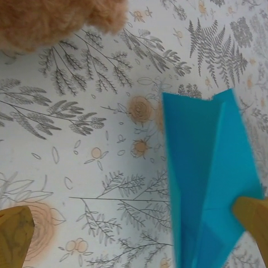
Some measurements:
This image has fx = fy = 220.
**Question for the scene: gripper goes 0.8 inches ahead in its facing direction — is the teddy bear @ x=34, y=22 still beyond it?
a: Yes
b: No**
a

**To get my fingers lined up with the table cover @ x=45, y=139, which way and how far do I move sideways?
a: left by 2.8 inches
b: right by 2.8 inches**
a

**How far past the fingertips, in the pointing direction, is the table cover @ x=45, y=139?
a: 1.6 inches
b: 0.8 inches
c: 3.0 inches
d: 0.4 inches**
c

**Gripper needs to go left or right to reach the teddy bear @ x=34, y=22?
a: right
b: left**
b

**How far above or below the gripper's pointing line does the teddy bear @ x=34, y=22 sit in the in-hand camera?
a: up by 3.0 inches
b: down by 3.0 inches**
a

